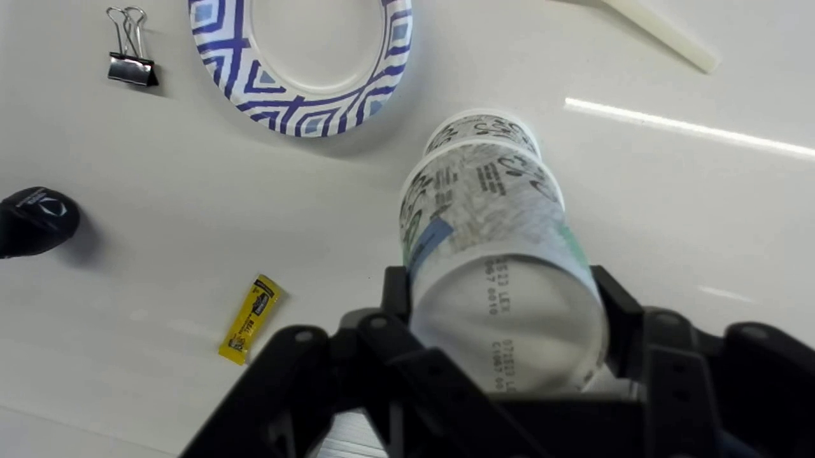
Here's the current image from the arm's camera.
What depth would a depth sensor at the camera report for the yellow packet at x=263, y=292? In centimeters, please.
~43.0 centimetres
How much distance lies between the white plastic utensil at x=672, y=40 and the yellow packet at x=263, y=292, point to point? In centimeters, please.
~37.5 centimetres
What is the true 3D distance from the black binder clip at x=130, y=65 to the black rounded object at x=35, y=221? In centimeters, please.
~16.0 centimetres
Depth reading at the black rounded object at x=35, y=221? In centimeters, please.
~39.5 centimetres
